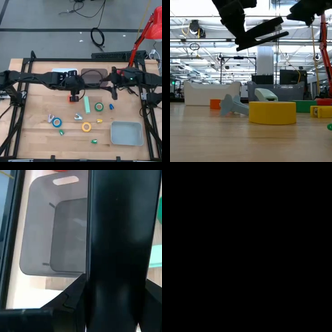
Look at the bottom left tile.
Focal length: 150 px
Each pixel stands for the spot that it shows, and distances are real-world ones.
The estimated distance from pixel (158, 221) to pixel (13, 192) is 38.4 cm.
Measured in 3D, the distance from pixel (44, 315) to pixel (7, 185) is 216.2 cm.
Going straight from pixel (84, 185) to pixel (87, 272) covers 26.9 cm.
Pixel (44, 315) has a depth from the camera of 3.6 cm.
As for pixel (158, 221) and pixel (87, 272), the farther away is pixel (158, 221).
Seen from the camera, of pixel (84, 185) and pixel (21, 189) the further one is pixel (21, 189).
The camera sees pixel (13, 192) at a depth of 42.3 cm.
